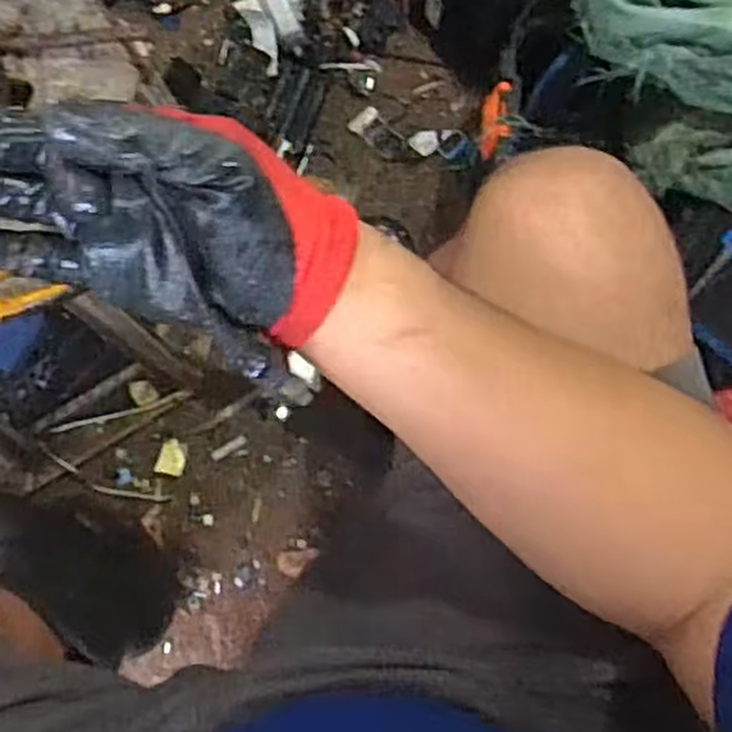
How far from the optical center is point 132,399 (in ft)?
2.836

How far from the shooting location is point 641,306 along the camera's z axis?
0.439 m

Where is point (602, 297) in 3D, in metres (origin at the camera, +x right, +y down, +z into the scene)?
(0.117, -0.039, 0.432)

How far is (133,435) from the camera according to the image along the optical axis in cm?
88.1

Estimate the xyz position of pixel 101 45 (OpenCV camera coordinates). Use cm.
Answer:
(-19.7, -24.0, 56.6)

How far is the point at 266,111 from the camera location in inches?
36.93

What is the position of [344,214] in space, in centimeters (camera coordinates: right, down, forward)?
(-1.1, -6.8, 34.7)

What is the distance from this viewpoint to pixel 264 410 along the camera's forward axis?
895 millimetres

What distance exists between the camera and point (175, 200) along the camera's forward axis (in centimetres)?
31.4

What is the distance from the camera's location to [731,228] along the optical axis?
722 mm

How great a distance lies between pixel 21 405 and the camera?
0.858 meters

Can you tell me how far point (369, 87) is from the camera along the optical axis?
3.093 feet
